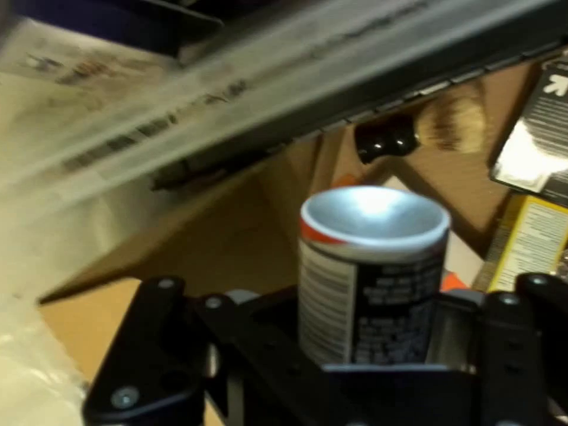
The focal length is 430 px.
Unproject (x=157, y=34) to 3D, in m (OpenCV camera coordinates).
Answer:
(-0.075, -0.106, 0.254)

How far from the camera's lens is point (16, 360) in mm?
316

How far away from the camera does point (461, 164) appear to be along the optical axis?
36.8 cm

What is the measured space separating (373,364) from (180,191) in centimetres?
28.1

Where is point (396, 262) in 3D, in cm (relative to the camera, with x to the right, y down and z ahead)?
(2.5, 1.1, 10.0)

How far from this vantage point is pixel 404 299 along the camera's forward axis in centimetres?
10.4

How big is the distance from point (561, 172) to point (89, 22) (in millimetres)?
353

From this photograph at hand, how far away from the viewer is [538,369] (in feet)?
0.285

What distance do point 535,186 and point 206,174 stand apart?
0.264 meters

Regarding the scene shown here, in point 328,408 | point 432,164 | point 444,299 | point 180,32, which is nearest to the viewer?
point 328,408

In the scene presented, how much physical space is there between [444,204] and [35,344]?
0.350 metres

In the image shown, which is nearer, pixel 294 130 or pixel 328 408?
pixel 328 408

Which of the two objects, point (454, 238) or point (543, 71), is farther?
point (454, 238)

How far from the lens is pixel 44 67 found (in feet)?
0.894

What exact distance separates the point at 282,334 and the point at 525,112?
317 millimetres

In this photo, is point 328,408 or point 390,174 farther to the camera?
point 390,174

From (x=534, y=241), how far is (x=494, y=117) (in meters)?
0.105

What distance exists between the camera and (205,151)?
33.2 cm

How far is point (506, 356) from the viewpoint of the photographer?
3.61 inches

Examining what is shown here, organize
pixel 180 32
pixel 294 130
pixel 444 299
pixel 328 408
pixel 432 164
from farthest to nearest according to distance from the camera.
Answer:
pixel 432 164 → pixel 294 130 → pixel 180 32 → pixel 444 299 → pixel 328 408

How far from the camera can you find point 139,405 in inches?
3.23

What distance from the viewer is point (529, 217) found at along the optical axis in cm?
36.2

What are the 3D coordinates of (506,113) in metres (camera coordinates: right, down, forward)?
(0.169, -0.076, 0.345)
